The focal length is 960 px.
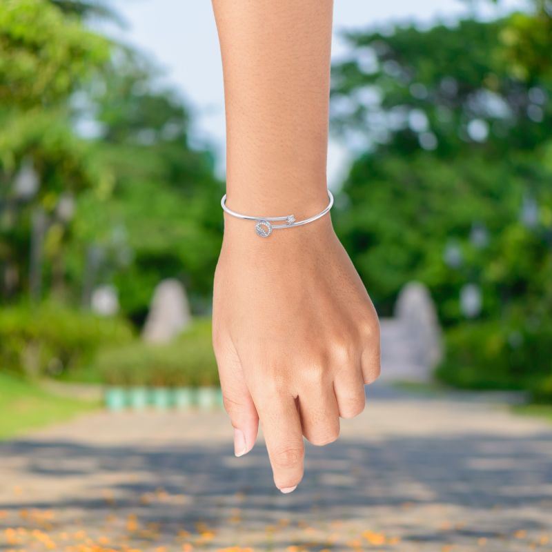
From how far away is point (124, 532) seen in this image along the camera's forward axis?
247 inches

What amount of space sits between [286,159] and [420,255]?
1523 inches

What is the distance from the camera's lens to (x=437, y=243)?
122ft

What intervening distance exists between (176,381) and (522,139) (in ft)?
58.6

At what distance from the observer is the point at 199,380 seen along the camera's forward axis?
19.2m

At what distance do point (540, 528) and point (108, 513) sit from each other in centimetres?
306

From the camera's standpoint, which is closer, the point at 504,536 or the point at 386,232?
the point at 504,536

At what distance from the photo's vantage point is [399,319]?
3803 centimetres

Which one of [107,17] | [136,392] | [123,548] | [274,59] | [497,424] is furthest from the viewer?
[107,17]

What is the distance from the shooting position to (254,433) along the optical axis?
3.28 feet

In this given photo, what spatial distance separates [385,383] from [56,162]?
1533 cm

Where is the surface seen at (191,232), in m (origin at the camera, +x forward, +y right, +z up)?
(38.28, -3.37, 1.74)

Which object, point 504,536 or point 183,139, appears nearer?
point 504,536

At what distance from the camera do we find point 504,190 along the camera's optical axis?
32.6m

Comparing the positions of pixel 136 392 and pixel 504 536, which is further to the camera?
pixel 136 392

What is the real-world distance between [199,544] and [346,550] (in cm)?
92

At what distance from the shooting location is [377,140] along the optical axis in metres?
35.0

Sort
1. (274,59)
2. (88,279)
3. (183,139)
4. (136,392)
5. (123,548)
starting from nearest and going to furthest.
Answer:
1. (274,59)
2. (123,548)
3. (136,392)
4. (88,279)
5. (183,139)

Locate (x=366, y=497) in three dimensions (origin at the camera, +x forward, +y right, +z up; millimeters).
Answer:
(7730, 724, -1784)

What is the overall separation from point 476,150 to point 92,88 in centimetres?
1345

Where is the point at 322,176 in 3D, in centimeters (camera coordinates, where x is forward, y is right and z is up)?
(96, 5, 10)

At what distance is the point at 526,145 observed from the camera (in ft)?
105

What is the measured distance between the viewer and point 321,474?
9.17 metres
